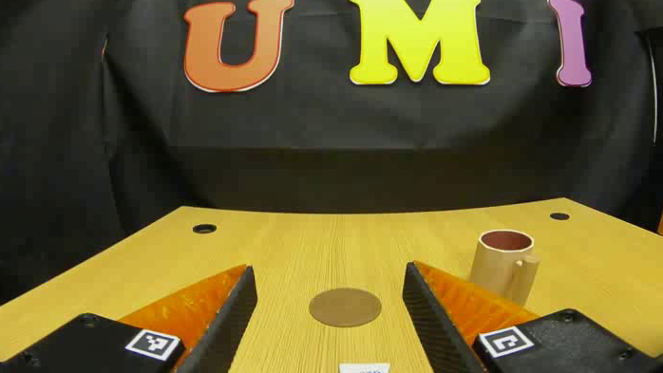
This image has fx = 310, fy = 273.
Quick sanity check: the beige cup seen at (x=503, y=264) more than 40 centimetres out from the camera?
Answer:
nope
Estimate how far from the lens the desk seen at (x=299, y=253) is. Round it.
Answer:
It's 52 centimetres away.
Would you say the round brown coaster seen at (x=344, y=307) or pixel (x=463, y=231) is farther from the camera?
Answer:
Pixel (x=463, y=231) is further away.
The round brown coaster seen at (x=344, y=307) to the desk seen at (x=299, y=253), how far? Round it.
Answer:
Straight line: 17 centimetres.
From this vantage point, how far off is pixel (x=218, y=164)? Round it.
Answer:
I'd estimate 69 centimetres.
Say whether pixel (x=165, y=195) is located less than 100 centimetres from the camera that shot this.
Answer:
yep
